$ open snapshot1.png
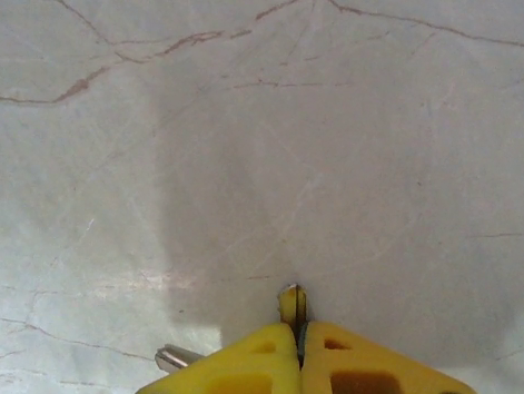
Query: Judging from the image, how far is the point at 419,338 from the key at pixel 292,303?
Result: ~2.8 centimetres
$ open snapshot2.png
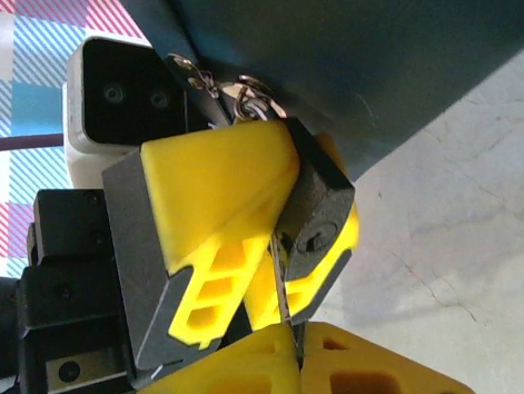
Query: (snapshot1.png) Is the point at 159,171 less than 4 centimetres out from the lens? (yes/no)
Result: no
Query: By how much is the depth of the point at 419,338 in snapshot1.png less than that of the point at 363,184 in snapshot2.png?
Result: 19.4 centimetres
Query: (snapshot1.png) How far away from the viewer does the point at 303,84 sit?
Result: ~7.8 centimetres
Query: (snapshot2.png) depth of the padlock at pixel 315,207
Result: ~9.7 centimetres
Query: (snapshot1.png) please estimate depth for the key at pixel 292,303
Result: ~9.1 centimetres
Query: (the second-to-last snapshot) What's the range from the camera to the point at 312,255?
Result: ~8.9 centimetres
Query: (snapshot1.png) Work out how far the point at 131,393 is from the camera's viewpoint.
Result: ~10.6 centimetres
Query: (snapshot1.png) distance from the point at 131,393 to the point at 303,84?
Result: ~8.2 centimetres
